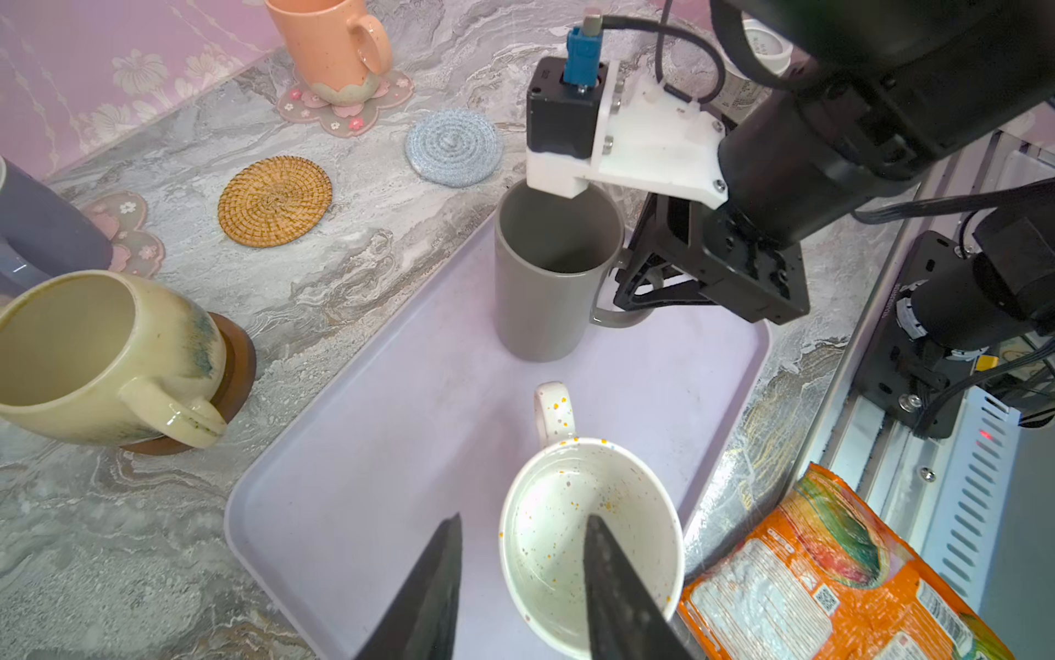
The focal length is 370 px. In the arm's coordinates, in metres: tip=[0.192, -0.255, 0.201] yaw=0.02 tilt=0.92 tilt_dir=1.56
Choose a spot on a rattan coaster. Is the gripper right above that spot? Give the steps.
Rattan coaster: at (276, 198)
Spot straight below the gripper: (516, 525)
Error right in the picture ≈ -0.241 m
Error up in the picture ≈ 0.275 m
Picture right, in the arm's axes = (cos(yaw), sin(yaw)) = (cos(0.02), sin(0.02)) = (1.000, 0.020)
Picture up, in the arm's axes = (-sin(yaw), cos(yaw)) = (-0.020, 1.000)
Move = error right · picture right + error up · picture up = -0.241 · (1.000, 0.020) + 0.275 · (-0.020, 1.000) = (-0.246, 0.270) m
Target = tip + move = (0.192, -0.255) + (-0.246, 0.270) = (-0.054, 0.015) m
Length of the move = √((-0.246)² + 0.270²) = 0.365 m
Lined up (within 0.02 m)? 0.365 ≥ 0.02, so no
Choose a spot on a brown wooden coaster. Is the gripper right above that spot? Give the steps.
Brown wooden coaster: at (239, 367)
Spot straight below the gripper: (516, 525)
Error right in the picture ≈ -0.221 m
Error up in the picture ≈ 0.106 m
Picture right, in the arm's axes = (cos(yaw), sin(yaw)) = (cos(0.02), sin(0.02)) = (1.000, 0.020)
Picture up, in the arm's axes = (-sin(yaw), cos(yaw)) = (-0.020, 1.000)
Move = error right · picture right + error up · picture up = -0.221 · (1.000, 0.020) + 0.106 · (-0.020, 1.000) = (-0.223, 0.102) m
Target = tip + move = (0.192, -0.255) + (-0.223, 0.102) = (-0.031, -0.153) m
Length of the move = √((-0.223)² + 0.102²) = 0.245 m
Lined up (within 0.02 m)? 0.245 ≥ 0.02, so no
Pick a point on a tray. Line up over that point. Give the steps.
Tray: at (408, 445)
Spot straight below the gripper: (516, 525)
Error right in the picture ≈ -0.082 m
Error up in the picture ≈ 0.051 m
Picture right, in the arm's axes = (cos(yaw), sin(yaw)) = (cos(0.02), sin(0.02)) = (1.000, 0.020)
Picture up, in the arm's axes = (-sin(yaw), cos(yaw)) = (-0.020, 1.000)
Move = error right · picture right + error up · picture up = -0.082 · (1.000, 0.020) + 0.051 · (-0.020, 1.000) = (-0.083, 0.049) m
Target = tip + move = (0.192, -0.255) + (-0.083, 0.049) = (0.109, -0.206) m
Length of the move = √((-0.083)² + 0.049²) = 0.096 m
Lined up before the move (within 0.02 m)? 0.096 ≥ 0.02, so no
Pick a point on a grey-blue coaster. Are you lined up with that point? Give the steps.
Grey-blue coaster: at (452, 143)
Spot straight below the gripper: (516, 525)
Error right in the picture ≈ -0.070 m
Error up in the picture ≈ 0.349 m
Picture right, in the arm's axes = (cos(yaw), sin(yaw)) = (cos(0.02), sin(0.02)) = (1.000, 0.020)
Picture up, in the arm's axes = (-sin(yaw), cos(yaw)) = (-0.020, 1.000)
Move = error right · picture right + error up · picture up = -0.070 · (1.000, 0.020) + 0.349 · (-0.020, 1.000) = (-0.077, 0.348) m
Target = tip + move = (0.192, -0.255) + (-0.077, 0.348) = (0.115, 0.093) m
Length of the move = √((-0.077)² + 0.348²) = 0.356 m
Lined up (within 0.02 m)? 0.356 ≥ 0.02, so no
